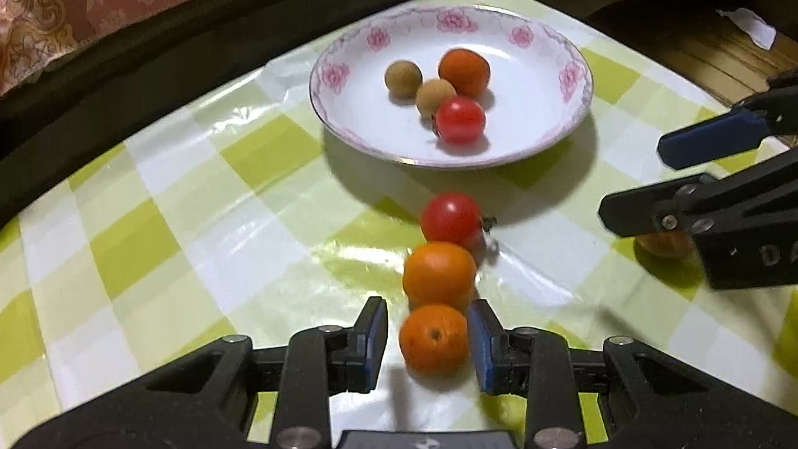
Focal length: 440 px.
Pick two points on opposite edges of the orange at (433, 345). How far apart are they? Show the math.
Physical size ≈ 3.0 cm
Endpoints: (432, 304), (435, 377)
Size in the image = sqrt((435 - 432)^2 + (377 - 304)^2) = 73 px
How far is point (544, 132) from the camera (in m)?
0.252
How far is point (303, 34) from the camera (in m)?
0.336
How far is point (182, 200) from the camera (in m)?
0.242
